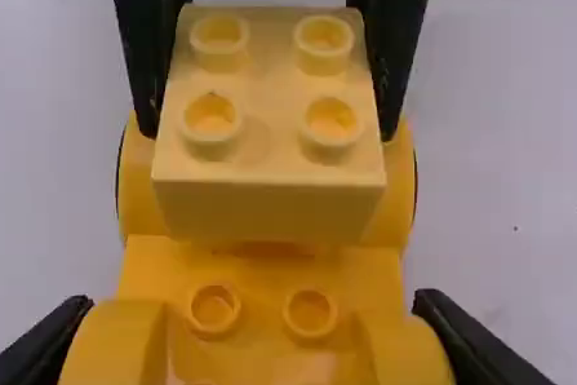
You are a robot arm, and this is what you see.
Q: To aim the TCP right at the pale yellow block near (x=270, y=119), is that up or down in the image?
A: up
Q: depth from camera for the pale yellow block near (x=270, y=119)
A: approx. 74mm
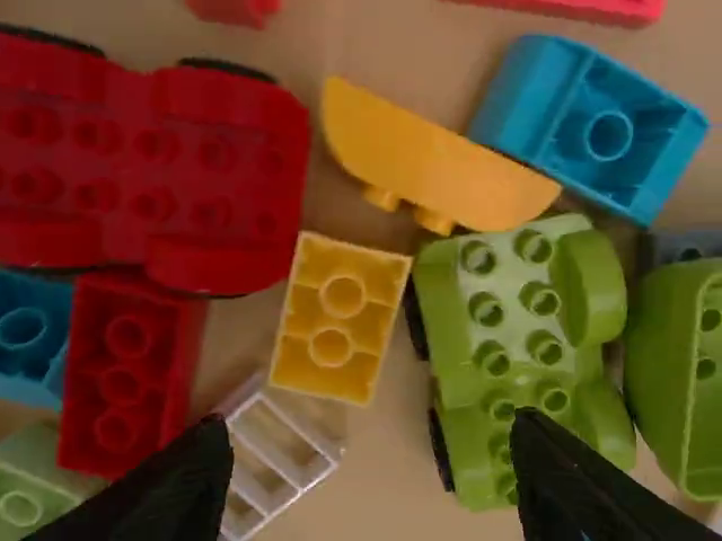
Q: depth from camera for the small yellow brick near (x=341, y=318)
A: approx. 127mm
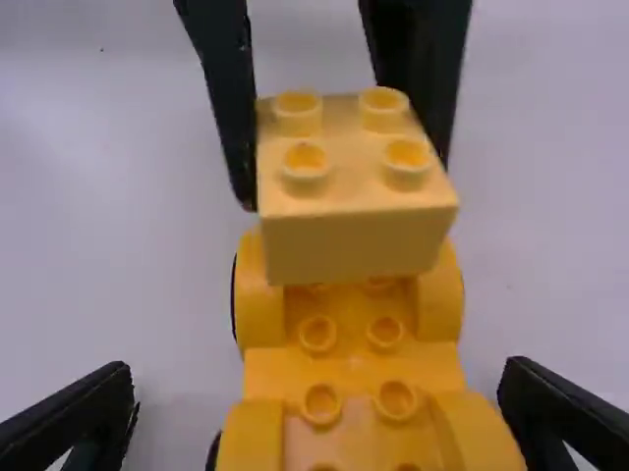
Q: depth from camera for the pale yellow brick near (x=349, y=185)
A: approx. 64mm
